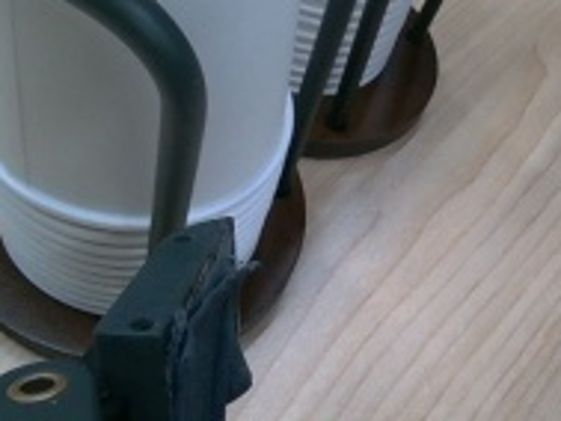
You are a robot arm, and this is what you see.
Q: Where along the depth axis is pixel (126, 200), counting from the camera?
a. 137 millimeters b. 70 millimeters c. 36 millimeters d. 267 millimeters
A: a.
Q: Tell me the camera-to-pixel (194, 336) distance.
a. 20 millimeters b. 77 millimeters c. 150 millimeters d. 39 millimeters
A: b.
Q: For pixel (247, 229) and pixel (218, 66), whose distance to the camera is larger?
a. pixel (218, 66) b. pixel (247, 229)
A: b.
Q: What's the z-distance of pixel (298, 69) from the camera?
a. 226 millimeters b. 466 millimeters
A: a.
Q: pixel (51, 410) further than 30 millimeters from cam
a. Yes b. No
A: a.
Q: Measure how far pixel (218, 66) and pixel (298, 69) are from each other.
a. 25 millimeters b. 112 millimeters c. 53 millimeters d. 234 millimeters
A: b.
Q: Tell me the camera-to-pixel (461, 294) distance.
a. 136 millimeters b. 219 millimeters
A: b.
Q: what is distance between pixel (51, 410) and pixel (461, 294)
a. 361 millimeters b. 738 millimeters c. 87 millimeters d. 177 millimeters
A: d.
